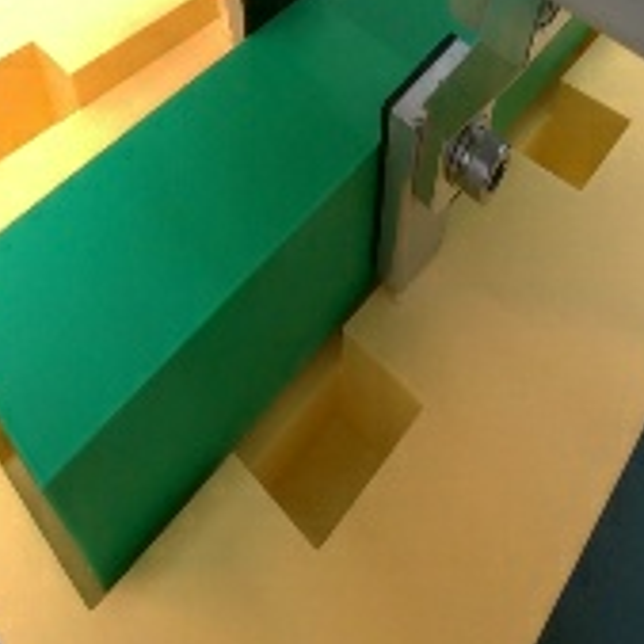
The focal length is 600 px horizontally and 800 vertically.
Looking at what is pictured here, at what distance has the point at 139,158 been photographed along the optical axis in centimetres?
10.9

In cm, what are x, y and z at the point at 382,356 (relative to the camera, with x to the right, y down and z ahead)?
(1.3, 0.6, 13.0)

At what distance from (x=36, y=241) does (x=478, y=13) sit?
0.268 feet

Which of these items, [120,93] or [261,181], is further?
[120,93]

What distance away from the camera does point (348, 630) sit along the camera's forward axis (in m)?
0.101

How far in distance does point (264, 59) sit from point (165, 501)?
2.77 inches

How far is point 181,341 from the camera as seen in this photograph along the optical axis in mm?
90

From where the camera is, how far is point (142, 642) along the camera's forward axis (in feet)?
0.325

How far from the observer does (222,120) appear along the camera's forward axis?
0.377 feet

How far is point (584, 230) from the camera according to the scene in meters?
0.150

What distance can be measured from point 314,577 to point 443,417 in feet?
0.120

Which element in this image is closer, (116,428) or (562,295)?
(116,428)

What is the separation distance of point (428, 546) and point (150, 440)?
2.03 inches

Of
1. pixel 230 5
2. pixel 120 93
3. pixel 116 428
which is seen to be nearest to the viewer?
pixel 116 428

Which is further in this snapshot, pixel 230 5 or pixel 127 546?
pixel 230 5

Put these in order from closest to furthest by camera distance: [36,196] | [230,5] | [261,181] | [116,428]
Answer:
[116,428] < [261,181] < [230,5] < [36,196]

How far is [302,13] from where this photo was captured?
13.3 cm

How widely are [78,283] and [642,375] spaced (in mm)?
114

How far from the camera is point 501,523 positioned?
0.111 m

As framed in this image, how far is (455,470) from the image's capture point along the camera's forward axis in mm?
116

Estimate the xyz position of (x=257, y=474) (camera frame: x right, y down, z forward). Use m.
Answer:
(-0.015, 0.026, 0.133)

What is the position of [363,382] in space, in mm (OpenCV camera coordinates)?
(10, 10, 137)
